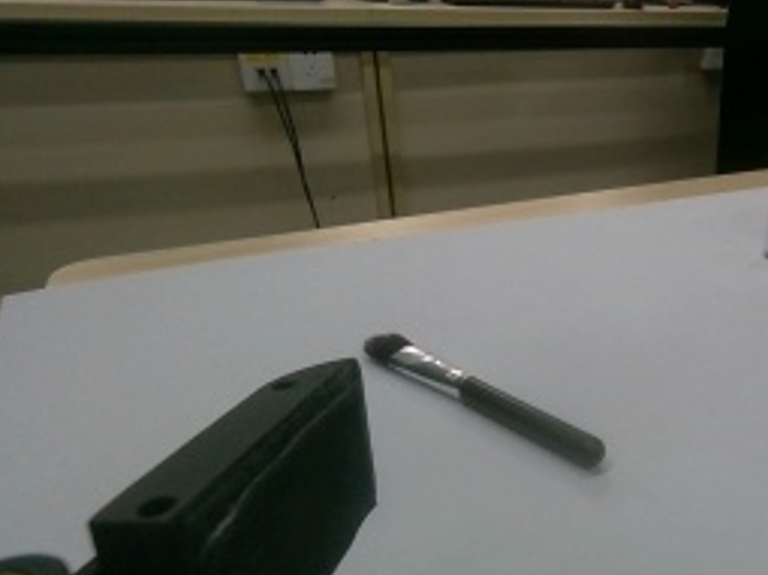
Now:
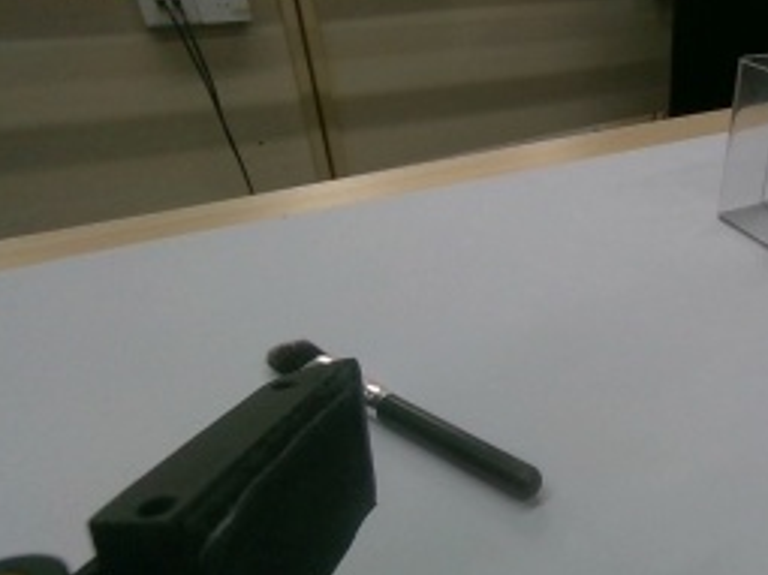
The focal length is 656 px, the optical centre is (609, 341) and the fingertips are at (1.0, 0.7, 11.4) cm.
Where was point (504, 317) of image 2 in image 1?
[568, 325]
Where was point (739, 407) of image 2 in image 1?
out of view
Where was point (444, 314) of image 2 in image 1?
[513, 320]
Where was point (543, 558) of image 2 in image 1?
[605, 515]
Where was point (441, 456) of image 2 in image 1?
[515, 430]
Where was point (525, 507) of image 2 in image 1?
[589, 474]
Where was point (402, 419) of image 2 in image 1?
[482, 398]
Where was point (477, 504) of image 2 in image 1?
[546, 470]
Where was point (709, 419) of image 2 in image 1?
[754, 416]
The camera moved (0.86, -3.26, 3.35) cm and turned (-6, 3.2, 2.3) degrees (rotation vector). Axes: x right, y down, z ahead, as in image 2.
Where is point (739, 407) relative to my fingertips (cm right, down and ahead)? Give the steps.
Match in image 1: out of view, so can't triangulate
Estimated depth: about 28.2 cm
Right of the camera = (x - centre x) * depth / focal length = (739 - 609) * 28.2 / 656 = 5.6 cm
Down from the camera = (y - centre y) * depth / focal length = (407 - 341) * 28.2 / 656 = 2.8 cm
Offset = (right, down, depth) - fingertips = (5.6, 2.8, 28.2) - (1.0, 0.7, 11.4) = (4.6, 2.1, 16.8) cm
If I closed now, would that point be between the fingertips? no
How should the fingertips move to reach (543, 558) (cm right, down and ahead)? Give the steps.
Match in image 1: (605, 515)
Lens distortion: small
Without the rotation = (605, 515) rotated by (6, -3.2, -2.3) degrees = (574, 444)
Shift in y = 444 - 558 = -114 px
Pixels from centre = 444 - 341 = 103 px
Depth = (focal length * move down - pixels from centre * move ahead) / shift = (656 * (-3.26) - 103 * 3.35) / (-114) = (-2138.56 - 345.05) / (-114) = -2483.61 / (-114) = 21.8 cm
Right of the camera = (x - centre x) * depth / focal length = (543 - 609) * 21.8 / 656 = -2.2 cm
Down from the camera = (y - centre y) * depth / focal length = (558 - 341) * 21.8 / 656 = 7.2 cm
Offset = (right, down, depth) - fingertips = (-2.2, 7.2, 21.8) - (1.0, 0.7, 11.4) = (-3.2, 6.5, 10.4) cm
If I closed now, would that point be between the fingertips? no
